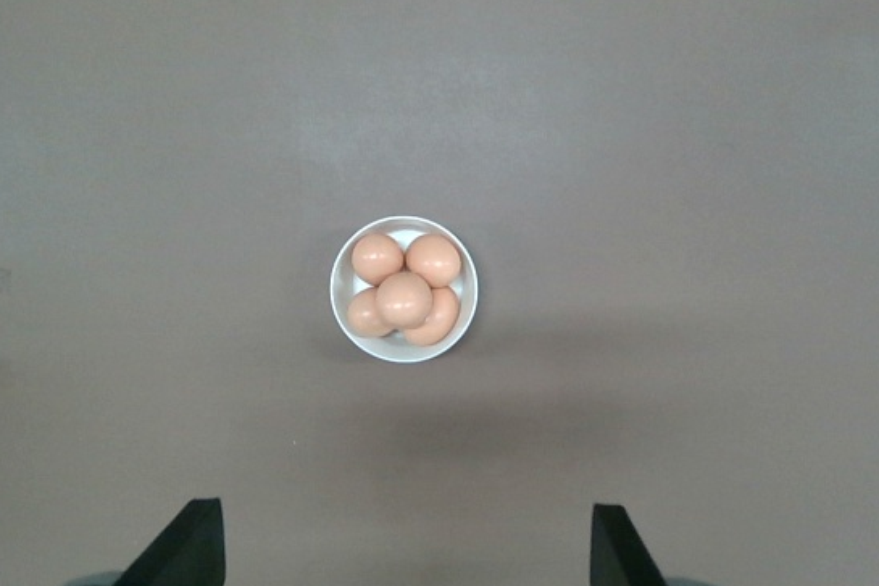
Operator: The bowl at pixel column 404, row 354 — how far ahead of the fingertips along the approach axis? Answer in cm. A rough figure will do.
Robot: around 35 centimeters
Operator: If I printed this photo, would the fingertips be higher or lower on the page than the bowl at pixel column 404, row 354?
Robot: lower
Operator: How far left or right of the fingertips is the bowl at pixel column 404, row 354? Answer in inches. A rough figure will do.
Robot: left by 1 inch
